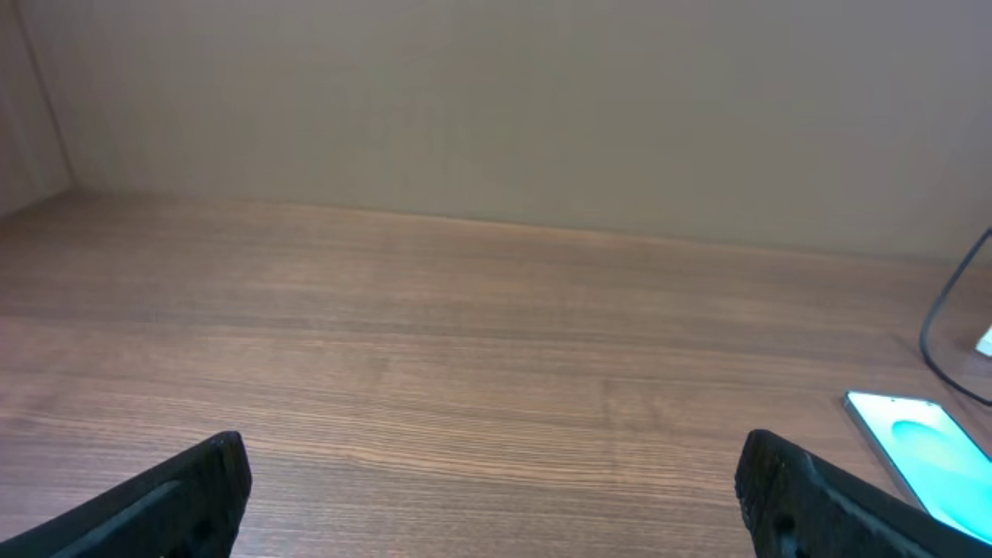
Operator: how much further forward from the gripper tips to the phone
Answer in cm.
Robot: 17.2 cm.
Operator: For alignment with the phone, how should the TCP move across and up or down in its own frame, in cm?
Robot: 29.2 cm to the right, 18.1 cm down.
